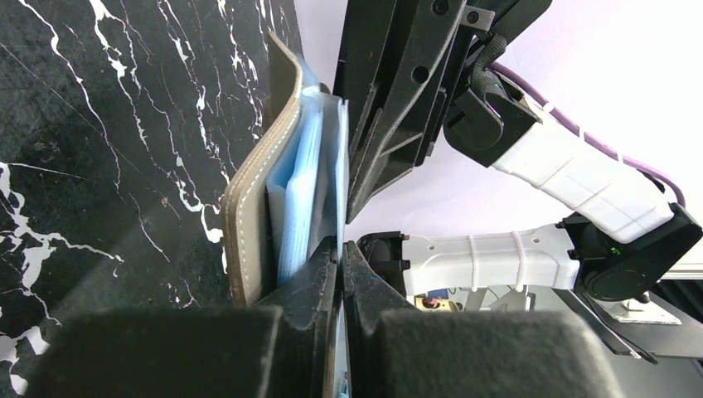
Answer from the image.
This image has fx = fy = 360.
[request] Tell me the distance from the viewpoint to the spot at pixel 345,269. Use centimetres.
[reply] 10.6 centimetres
[request] Could you estimate how far the spot at pixel 570,69 is from the camera, in centimetres?
[reply] 55.3 centimetres
[request] Depth of the spot at pixel 527,104 from the viewer, in centimetres?
[reply] 29.7 centimetres
[request] the spot at pixel 452,32 vs the spot at pixel 671,230, which is further away
[reply] the spot at pixel 671,230
[request] Which is farther from the spot the photo was taken from, the spot at pixel 79,174 or the spot at pixel 230,77?
[reply] the spot at pixel 230,77
[request] I'm wondering how far the spot at pixel 230,77 is from the spot at pixel 79,174. Use centimetres.
[reply] 18.4 centimetres
[request] Estimate the true distance between the spot at pixel 345,269 and the spot at pixel 527,104. Use centimetres.
[reply] 26.4 centimetres
[request] How long would a straight line from the spot at pixel 570,69 to the spot at pixel 452,32 be, in centimetres?
[reply] 49.9 centimetres
